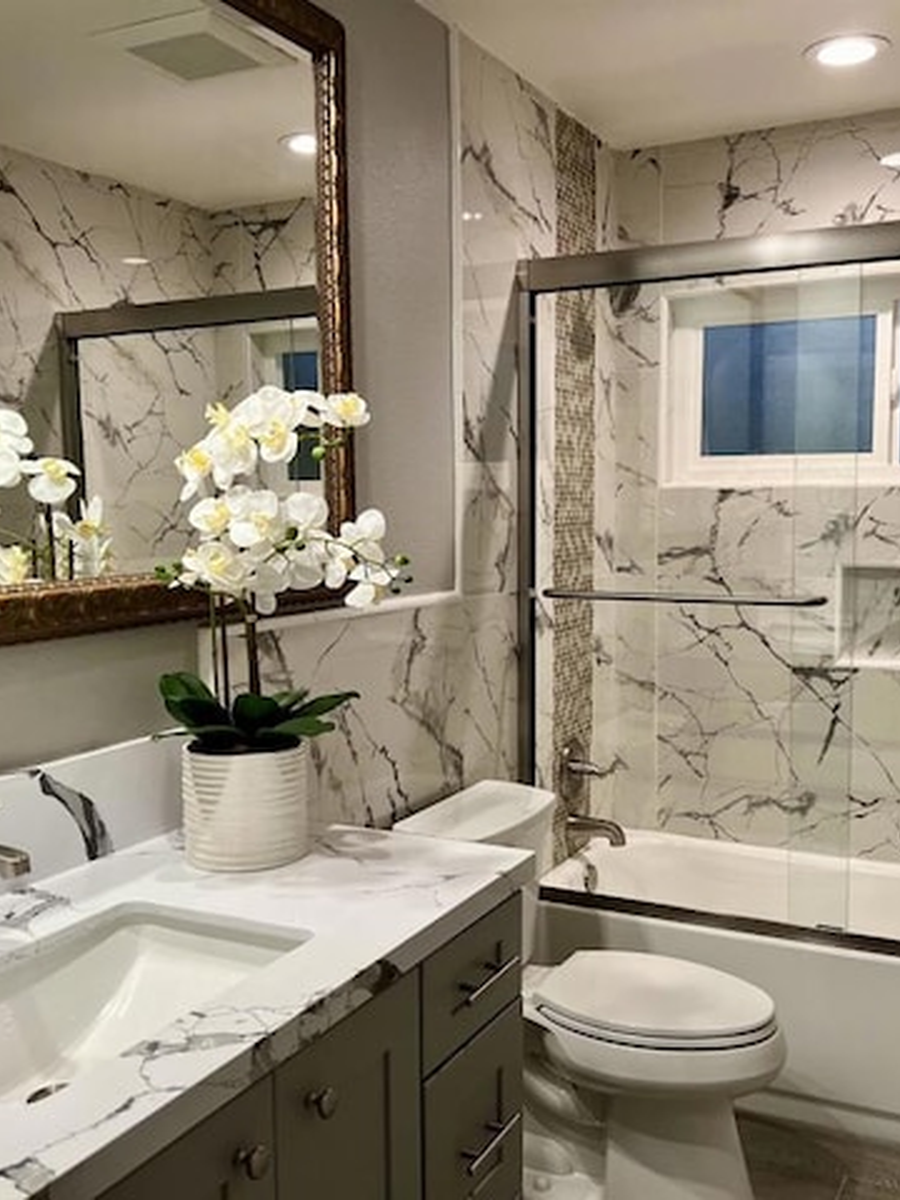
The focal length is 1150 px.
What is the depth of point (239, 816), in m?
1.637
